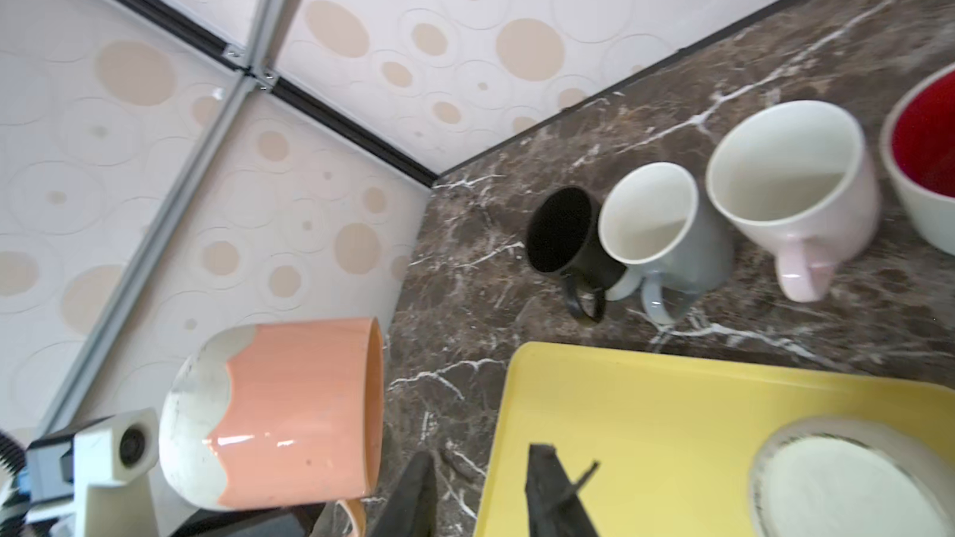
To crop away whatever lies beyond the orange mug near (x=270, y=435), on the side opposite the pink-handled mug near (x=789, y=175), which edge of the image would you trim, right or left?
left

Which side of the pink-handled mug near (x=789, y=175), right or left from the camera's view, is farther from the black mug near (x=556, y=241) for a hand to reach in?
right

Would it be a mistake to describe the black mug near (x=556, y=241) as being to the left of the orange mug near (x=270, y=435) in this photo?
yes

